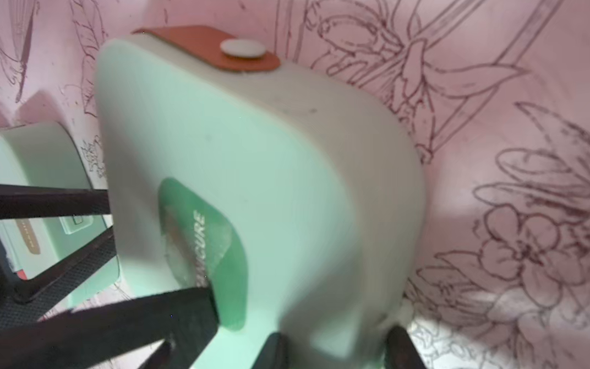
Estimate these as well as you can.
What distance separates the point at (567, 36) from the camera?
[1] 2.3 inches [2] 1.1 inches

1

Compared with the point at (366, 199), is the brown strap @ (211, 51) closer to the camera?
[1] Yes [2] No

2

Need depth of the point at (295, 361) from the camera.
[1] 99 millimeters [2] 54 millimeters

1

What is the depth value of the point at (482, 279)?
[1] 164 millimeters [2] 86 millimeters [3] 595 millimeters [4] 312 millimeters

2

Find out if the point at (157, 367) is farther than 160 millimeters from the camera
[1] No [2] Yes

1

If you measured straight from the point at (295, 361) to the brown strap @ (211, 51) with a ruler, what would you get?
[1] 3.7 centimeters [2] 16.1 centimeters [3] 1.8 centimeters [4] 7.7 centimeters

4

